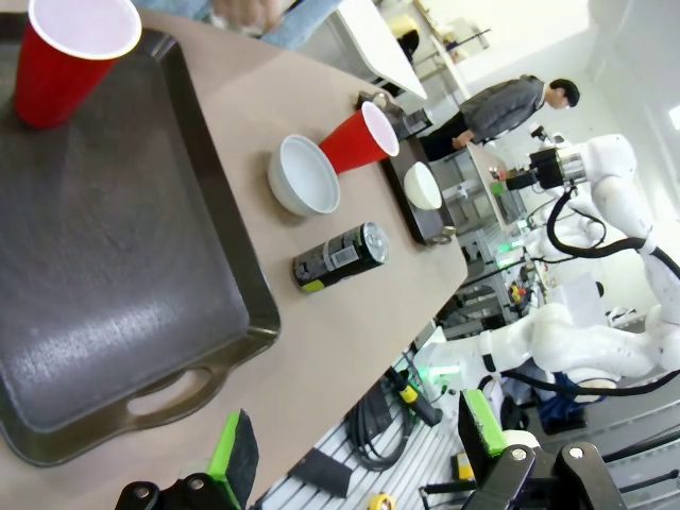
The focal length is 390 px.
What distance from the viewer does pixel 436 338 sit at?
3.380ft

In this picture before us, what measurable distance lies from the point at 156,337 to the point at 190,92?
0.27m

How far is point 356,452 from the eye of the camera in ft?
2.44

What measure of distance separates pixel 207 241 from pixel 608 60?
440.3cm

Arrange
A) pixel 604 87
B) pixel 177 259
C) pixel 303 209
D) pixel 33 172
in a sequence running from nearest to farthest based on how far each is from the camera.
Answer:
pixel 33 172 → pixel 177 259 → pixel 303 209 → pixel 604 87

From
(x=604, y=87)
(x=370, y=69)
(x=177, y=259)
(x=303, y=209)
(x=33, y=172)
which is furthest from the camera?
(x=604, y=87)

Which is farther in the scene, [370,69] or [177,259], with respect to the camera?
[370,69]

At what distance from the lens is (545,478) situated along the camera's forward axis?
0.07m

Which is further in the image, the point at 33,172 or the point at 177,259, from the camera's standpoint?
the point at 177,259

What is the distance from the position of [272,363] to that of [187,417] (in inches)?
4.97

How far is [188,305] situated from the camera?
1.161 ft

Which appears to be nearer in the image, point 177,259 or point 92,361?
point 92,361

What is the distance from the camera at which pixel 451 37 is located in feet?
11.44

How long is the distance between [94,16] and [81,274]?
0.21m

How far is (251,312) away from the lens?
40.9 cm

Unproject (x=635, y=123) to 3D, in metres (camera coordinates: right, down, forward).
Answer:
(3.093, -1.420, 2.859)

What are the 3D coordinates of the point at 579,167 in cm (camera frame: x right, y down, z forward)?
(49.9, -19.3, 64.9)

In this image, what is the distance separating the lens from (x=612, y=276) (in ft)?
9.69

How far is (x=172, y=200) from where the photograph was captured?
0.37 metres

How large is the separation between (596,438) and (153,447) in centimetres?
263.3

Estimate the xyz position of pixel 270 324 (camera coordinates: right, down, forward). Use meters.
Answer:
(-0.065, 0.065, 0.402)

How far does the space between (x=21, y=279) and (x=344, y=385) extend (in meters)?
0.41

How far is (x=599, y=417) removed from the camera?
199.3 centimetres
